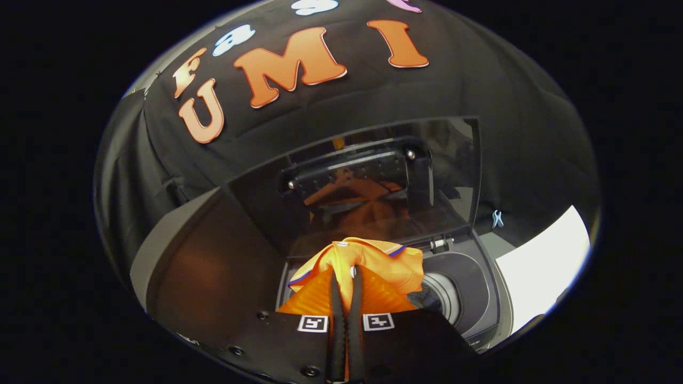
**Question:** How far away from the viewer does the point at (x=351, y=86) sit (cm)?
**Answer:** 48.8 cm

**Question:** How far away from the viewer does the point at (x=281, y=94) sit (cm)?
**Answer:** 49.4 cm

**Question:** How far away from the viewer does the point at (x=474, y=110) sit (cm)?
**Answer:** 49.3 cm

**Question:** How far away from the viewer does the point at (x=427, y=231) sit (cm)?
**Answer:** 28.6 cm

